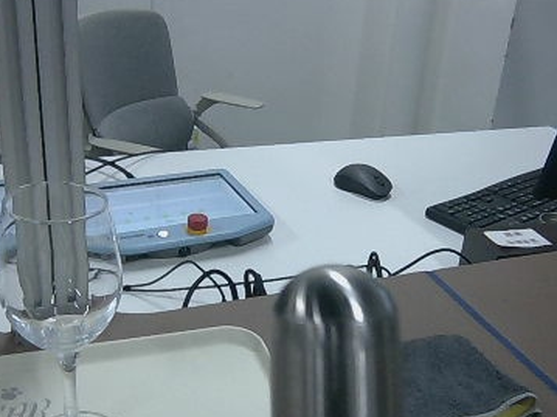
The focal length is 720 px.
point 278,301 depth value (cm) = 11.4
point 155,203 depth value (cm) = 110.4
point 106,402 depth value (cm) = 56.7
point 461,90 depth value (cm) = 243.1
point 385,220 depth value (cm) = 116.6
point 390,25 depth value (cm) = 268.9
